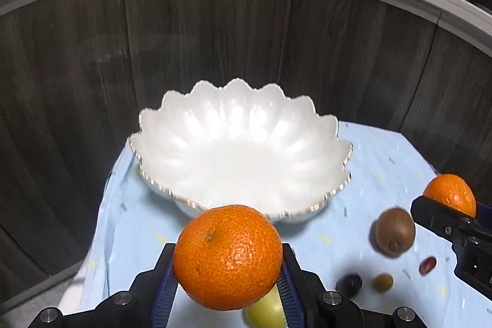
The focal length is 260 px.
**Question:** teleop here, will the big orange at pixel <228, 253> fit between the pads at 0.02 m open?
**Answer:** No.

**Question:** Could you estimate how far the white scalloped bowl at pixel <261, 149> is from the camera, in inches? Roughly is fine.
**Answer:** Roughly 15 in.

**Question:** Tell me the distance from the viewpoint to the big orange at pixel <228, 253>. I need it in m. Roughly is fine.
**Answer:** It's roughly 0.09 m from the lens.

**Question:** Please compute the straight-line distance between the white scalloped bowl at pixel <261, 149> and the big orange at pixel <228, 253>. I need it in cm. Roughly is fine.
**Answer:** Just about 31 cm.

